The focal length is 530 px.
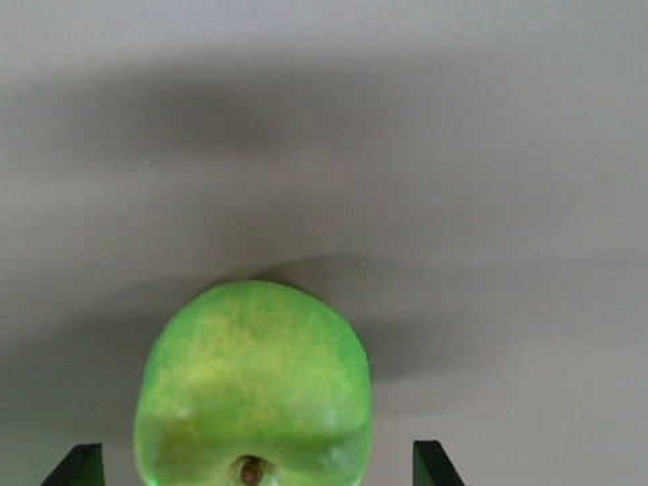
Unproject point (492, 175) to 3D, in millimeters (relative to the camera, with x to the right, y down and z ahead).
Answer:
(58, -23, 187)

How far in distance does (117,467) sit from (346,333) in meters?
0.145

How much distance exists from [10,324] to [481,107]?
0.194 m

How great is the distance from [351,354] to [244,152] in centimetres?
7.6

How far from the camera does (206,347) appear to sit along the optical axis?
150 mm

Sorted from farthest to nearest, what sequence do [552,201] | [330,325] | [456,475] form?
[552,201]
[330,325]
[456,475]

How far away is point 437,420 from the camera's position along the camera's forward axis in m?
0.237

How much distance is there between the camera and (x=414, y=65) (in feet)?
0.554

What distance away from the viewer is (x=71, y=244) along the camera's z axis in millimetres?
187

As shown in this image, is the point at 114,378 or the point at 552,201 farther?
the point at 114,378

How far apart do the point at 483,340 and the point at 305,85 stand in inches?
4.93

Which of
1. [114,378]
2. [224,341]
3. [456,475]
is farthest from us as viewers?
[114,378]

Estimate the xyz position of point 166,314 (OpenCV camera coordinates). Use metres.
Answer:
(-0.063, 0.028, 0.203)

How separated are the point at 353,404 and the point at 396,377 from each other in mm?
72

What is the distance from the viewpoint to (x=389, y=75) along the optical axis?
170 mm

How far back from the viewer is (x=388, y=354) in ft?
0.717

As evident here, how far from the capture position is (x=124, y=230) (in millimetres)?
186

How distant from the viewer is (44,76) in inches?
6.35

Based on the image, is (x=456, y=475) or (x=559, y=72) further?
(x=559, y=72)

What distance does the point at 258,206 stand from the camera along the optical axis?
18.6 centimetres

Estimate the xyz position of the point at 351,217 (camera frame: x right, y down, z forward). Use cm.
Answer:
(1.0, -0.9, 19.0)

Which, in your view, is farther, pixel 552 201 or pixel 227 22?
pixel 552 201

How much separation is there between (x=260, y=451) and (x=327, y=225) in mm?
82
